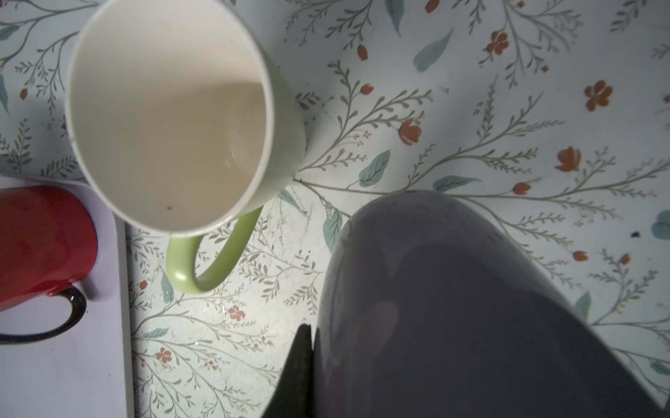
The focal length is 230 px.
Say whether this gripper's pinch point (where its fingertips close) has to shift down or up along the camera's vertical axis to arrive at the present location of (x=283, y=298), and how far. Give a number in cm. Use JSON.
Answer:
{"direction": "down", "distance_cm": 2.5}

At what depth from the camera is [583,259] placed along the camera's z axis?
6.51 inches

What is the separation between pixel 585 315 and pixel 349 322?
0.717ft

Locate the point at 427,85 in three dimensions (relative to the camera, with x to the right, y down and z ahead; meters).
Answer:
(0.073, -0.077, 0.163)

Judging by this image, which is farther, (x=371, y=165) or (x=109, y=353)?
(x=109, y=353)

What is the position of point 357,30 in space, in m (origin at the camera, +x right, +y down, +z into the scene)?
(0.024, -0.113, 0.164)

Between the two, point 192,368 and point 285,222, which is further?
point 192,368

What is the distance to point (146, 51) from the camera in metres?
0.096

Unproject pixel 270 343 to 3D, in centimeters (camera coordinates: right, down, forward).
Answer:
(-4.6, 11.6, 20.9)

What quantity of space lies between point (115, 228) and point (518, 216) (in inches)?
12.33

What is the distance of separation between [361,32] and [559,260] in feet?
0.679

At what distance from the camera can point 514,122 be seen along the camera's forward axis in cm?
15.9

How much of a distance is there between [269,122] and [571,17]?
0.671 ft

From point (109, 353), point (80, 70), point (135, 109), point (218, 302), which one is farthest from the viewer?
point (109, 353)

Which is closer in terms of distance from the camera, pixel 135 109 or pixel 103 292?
pixel 135 109

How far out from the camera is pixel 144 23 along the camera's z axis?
0.087m

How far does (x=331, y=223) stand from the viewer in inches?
7.32

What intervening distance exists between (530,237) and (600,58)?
113 millimetres

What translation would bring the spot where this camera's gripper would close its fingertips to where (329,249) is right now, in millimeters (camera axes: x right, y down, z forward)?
(6, -16, 95)

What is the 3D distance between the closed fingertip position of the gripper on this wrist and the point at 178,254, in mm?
69

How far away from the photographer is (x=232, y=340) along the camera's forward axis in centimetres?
21.4

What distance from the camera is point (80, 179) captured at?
21.1 cm

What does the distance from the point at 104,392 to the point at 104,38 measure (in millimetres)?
315

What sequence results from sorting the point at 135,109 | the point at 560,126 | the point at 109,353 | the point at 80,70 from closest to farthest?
the point at 80,70 < the point at 135,109 < the point at 560,126 < the point at 109,353

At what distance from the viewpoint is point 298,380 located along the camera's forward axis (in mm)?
66

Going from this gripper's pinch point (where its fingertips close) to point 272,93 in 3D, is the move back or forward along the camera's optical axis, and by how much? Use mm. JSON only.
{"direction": "back", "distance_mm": 17}

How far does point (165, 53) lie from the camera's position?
3.98 inches
